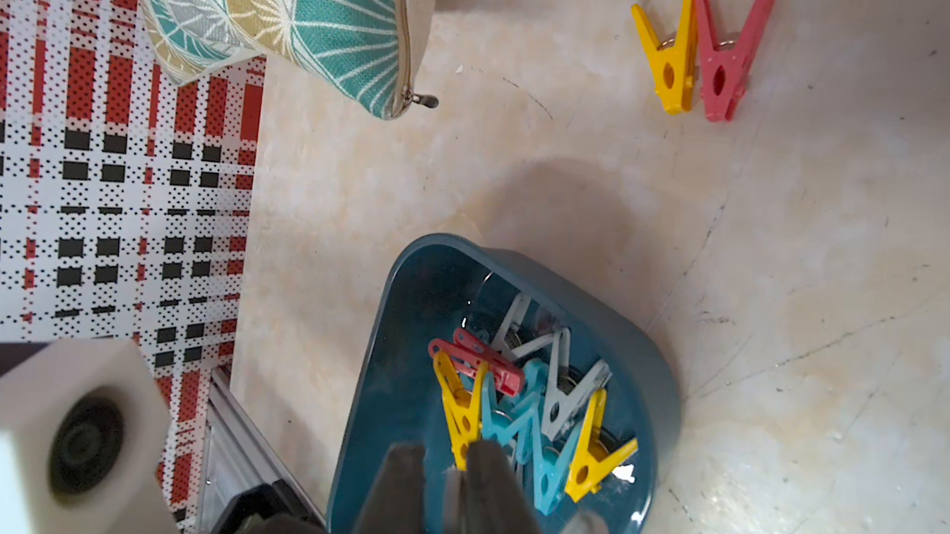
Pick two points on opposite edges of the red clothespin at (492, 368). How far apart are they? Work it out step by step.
Actual span ≈ 5.1 cm
Opposite edges: (440, 338), (522, 386)
Apparent span = √((522 − 440)² + (386 − 338)²) = 95 px
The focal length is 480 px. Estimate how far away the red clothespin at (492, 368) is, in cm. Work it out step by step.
Distance = focal length × actual span / apparent span = 480 × 5.1 / 95 = 25.8 cm
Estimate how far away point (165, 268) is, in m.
0.577
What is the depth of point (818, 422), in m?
0.185
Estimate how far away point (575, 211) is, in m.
0.263
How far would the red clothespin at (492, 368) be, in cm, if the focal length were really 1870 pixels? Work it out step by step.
Distance = focal length × actual span / apparent span = 1870 × 5.1 / 95 = 100.4 cm
